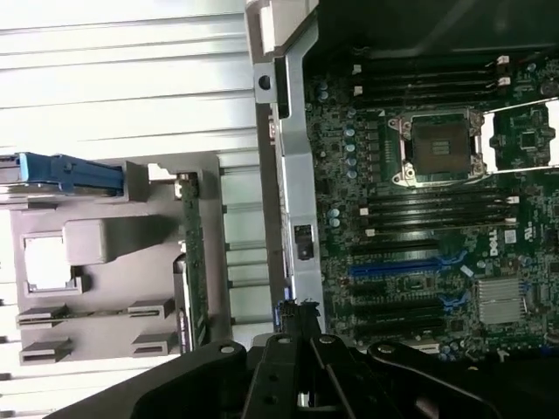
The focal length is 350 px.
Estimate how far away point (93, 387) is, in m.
0.367
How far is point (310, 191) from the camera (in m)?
0.194
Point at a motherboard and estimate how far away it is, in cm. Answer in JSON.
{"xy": [438, 169], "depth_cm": 34.5}
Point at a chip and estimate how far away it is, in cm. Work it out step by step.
Position in the image: (441, 144)
Opposite edges: (413, 148), (469, 146)
Apparent size = √((469 - 413)² + (148 - 146)²) = 56 px
Physical size ≈ 5.7 cm
Distance = focal length · physical size / apparent size = 350 · 5.7 / 56 = 35.6 cm
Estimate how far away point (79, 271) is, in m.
0.353
